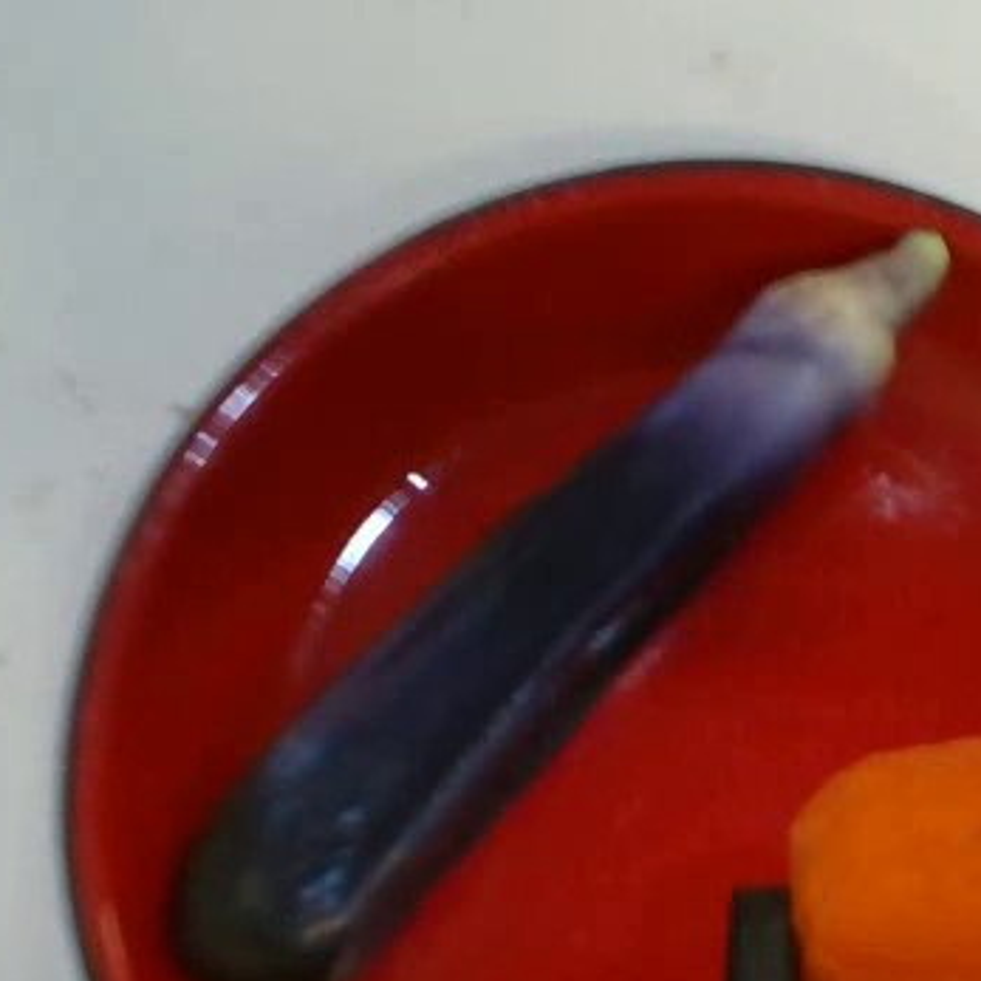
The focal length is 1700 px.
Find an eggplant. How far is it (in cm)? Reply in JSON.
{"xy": [312, 860], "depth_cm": 31.9}
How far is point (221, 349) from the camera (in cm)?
38.0
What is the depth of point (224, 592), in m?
0.350
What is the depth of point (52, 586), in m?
0.370
